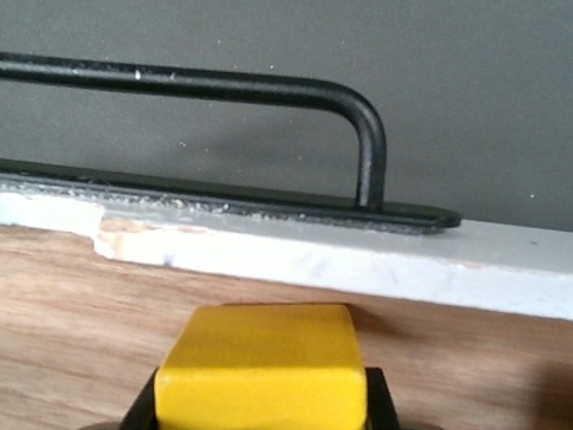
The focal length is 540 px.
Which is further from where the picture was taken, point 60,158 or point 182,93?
point 60,158

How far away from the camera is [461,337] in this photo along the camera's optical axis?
0.176 m

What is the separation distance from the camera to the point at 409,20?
271mm

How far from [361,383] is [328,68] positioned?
7.56 inches

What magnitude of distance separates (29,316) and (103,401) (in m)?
0.039

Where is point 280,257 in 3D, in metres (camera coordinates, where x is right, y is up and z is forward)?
(-0.001, -0.009, 0.113)

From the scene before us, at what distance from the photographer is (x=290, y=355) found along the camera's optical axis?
0.436 ft

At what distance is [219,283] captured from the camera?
175 mm

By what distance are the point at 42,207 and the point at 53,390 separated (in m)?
0.090

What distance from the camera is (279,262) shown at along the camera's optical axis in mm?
113

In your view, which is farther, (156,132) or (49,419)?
(156,132)

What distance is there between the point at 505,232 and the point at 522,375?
0.162ft

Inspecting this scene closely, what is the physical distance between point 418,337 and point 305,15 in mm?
177

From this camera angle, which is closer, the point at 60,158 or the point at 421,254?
the point at 421,254

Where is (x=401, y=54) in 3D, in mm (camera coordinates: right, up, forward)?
(59, 82, 273)

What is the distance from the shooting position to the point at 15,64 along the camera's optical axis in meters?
0.146

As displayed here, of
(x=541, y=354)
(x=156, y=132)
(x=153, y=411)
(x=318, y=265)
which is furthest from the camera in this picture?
(x=156, y=132)

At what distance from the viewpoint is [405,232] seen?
136mm

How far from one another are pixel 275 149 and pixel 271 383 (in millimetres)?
179

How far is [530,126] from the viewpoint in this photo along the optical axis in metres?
0.272

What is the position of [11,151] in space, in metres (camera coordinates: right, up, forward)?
(-0.155, 0.036, 0.302)

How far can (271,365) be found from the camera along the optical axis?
0.127 meters

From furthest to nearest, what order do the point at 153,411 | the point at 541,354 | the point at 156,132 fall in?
the point at 156,132, the point at 541,354, the point at 153,411
